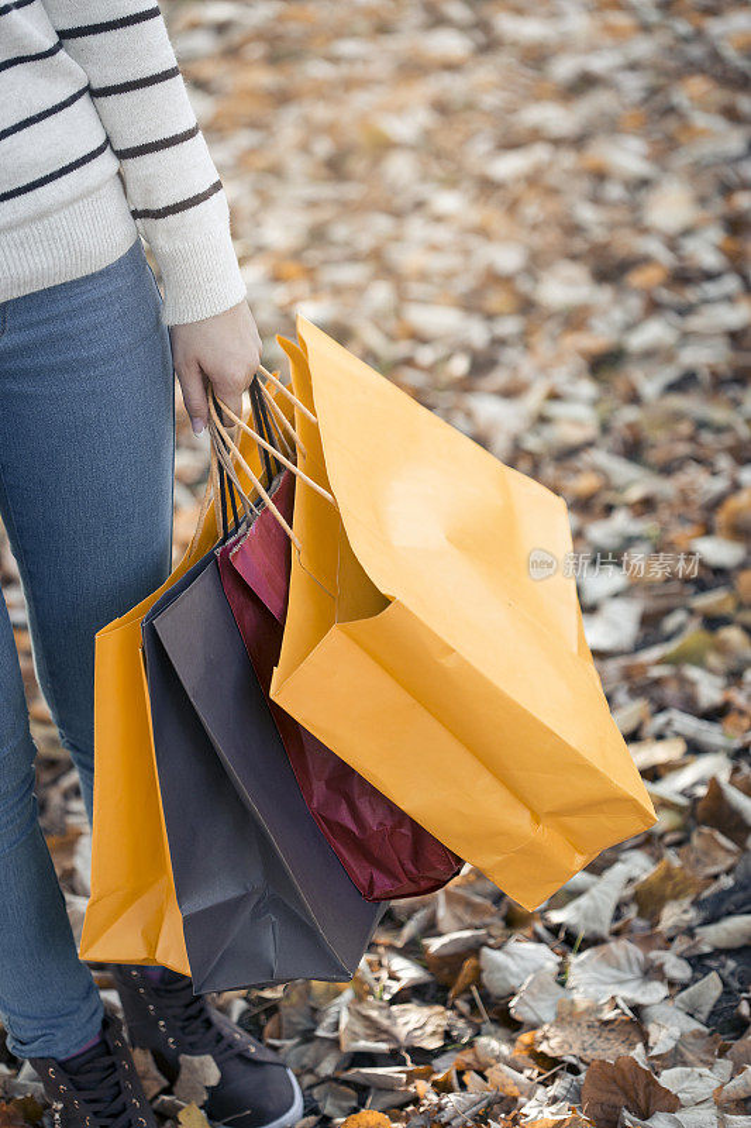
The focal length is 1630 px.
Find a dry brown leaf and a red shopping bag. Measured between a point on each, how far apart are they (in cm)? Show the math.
Dry brown leaf: at (588, 1034), depth ~ 165.3 cm
Red shopping bag: at (316, 767), depth ~ 140.8 cm
Difference across the image ~ 40.2 cm
Depth difference = 165.3 - 140.8 = 24.5 cm
Total distance = sqrt(difference across the image**2 + depth difference**2) = sqrt(40.2**2 + 24.5**2) = 47.1 cm
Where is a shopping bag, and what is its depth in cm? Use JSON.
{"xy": [444, 635], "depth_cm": 131.1}
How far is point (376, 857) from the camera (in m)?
1.436
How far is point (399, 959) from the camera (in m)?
1.813
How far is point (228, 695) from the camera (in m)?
1.381
